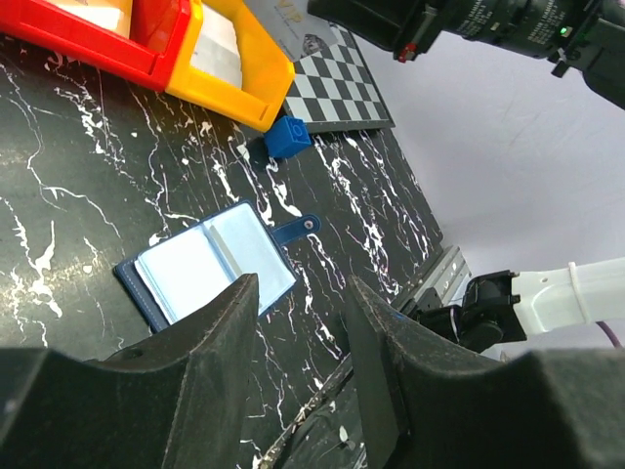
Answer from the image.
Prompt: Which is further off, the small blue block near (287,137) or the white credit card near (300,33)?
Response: small blue block

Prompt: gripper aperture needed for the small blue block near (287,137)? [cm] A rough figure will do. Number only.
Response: 5

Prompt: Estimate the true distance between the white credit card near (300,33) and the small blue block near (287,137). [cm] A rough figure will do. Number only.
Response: 11

